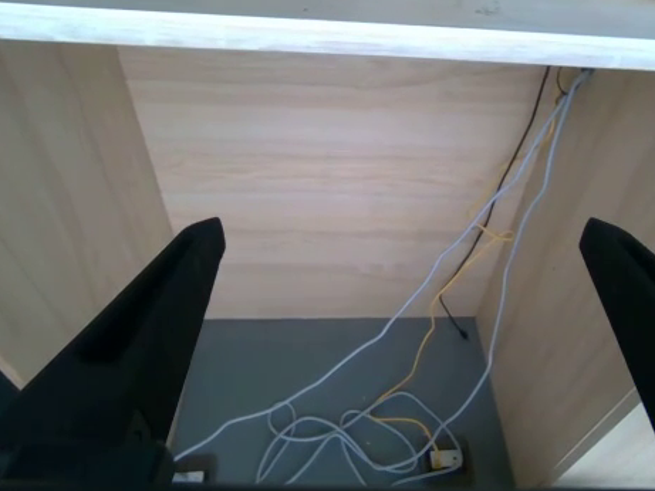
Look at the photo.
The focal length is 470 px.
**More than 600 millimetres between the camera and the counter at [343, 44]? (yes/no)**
no

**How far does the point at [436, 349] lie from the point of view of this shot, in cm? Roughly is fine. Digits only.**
116

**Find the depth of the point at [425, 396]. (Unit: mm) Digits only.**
1093

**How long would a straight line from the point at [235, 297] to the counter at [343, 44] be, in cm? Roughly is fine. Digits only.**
97

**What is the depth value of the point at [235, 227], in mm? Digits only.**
1019

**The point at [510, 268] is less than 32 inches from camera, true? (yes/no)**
no

